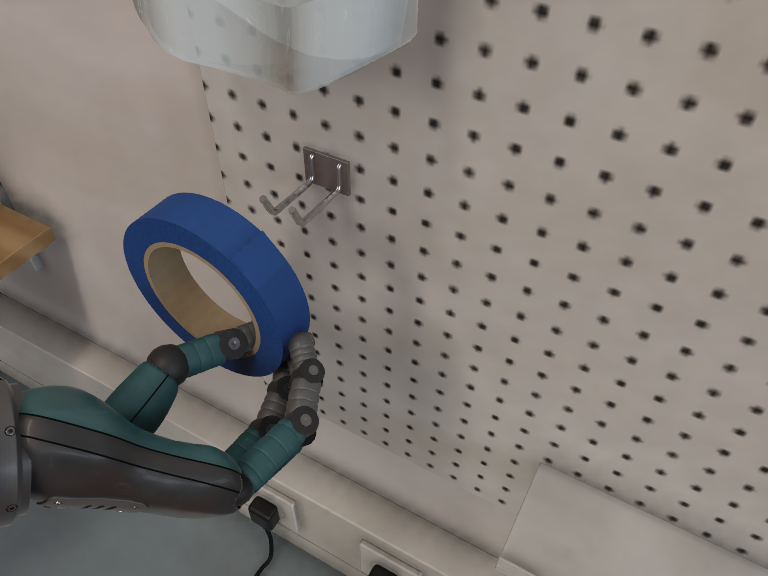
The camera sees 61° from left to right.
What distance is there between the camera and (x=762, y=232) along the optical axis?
1.049 ft

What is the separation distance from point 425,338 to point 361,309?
0.059 metres

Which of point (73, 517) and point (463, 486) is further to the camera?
point (73, 517)

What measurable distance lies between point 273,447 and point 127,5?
355mm

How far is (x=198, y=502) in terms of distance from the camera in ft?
0.929

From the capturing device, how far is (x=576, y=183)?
355 mm

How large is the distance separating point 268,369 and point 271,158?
17.2cm

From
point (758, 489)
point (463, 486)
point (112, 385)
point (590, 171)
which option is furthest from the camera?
point (112, 385)

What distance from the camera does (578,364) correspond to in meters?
0.445

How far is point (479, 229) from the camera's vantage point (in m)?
0.411

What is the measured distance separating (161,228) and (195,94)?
0.210 m

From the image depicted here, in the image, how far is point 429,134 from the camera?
383 mm

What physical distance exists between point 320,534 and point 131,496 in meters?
0.635

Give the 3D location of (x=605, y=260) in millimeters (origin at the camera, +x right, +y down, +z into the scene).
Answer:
(130, -16, 378)

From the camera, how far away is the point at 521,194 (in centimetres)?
37.8

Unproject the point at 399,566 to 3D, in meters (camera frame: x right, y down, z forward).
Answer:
(0.018, 0.331, 0.768)

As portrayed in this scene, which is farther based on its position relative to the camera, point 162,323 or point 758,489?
point 162,323

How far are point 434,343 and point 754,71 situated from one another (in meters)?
0.296

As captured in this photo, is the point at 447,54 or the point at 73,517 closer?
the point at 447,54

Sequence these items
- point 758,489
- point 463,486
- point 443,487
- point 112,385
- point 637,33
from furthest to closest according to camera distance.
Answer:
point 112,385
point 443,487
point 463,486
point 758,489
point 637,33

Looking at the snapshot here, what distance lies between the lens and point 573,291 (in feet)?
1.329

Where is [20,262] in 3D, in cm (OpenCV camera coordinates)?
(-41.2, -2.9, 73.3)

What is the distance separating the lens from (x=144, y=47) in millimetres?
495
